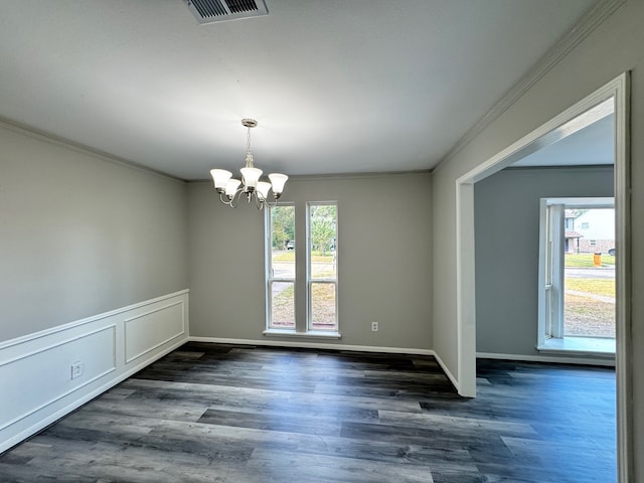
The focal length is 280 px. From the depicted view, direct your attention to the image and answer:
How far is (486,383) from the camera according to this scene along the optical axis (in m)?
2.97

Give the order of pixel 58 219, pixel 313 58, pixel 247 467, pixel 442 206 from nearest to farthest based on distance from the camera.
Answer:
pixel 313 58 < pixel 247 467 < pixel 58 219 < pixel 442 206

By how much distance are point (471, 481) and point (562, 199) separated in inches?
131

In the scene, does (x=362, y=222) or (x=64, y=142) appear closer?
(x=64, y=142)

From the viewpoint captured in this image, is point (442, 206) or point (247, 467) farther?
point (442, 206)

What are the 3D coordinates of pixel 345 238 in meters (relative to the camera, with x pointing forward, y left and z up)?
(3.91, -0.33, 0.04)

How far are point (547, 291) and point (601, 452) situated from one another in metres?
2.07

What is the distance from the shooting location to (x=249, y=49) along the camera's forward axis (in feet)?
4.32

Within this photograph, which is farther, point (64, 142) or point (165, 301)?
point (165, 301)

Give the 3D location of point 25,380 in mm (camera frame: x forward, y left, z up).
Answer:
(2203, 2341, -1101)

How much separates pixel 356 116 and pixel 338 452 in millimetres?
2463

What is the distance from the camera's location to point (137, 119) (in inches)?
80.7

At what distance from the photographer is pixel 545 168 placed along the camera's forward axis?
11.3ft

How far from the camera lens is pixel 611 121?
2158mm

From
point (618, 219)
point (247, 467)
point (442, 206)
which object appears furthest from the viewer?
point (442, 206)

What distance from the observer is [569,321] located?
3678 millimetres

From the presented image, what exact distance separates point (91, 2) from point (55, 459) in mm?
2818

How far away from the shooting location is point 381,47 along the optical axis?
1304mm

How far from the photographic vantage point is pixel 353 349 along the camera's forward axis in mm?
3891

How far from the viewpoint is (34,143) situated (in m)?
2.27

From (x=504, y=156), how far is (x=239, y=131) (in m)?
2.00

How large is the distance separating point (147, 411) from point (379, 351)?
272 cm

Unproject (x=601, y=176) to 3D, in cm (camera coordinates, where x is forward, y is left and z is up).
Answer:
(337, -337, 78)
